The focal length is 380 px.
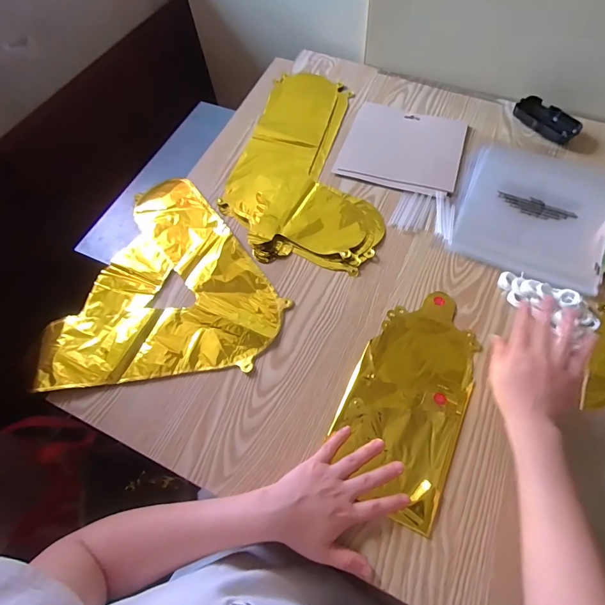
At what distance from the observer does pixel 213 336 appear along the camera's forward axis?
1.757 ft

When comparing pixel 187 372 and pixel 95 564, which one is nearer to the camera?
pixel 95 564

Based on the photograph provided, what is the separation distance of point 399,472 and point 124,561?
29.6cm

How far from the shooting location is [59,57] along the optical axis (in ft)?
3.130

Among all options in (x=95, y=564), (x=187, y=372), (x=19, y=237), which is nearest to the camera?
(x=95, y=564)

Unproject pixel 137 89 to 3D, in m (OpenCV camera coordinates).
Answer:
(-0.413, -0.531, 0.957)

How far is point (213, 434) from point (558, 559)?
368 millimetres

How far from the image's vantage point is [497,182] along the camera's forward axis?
62.7 cm

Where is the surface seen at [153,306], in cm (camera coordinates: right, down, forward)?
(-22.0, 0.6, 56.8)

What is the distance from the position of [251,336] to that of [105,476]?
0.716 m

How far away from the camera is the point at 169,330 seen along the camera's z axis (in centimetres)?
54.4

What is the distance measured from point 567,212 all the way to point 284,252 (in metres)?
0.442

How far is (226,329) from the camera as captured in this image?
0.538 metres

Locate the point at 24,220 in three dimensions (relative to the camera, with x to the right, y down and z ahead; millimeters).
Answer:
(-631, -185, 871)

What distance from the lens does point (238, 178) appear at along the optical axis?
0.661m

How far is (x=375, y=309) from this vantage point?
1.778ft

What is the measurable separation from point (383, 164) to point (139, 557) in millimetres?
642

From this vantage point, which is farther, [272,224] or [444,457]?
[272,224]

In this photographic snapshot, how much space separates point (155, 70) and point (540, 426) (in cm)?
110.2

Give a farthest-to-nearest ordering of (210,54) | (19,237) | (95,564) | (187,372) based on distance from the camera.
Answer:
(210,54) > (19,237) > (187,372) > (95,564)

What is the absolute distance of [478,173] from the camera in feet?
2.087

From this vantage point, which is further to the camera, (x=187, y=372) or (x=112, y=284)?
(x=112, y=284)

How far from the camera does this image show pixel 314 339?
52.7 centimetres
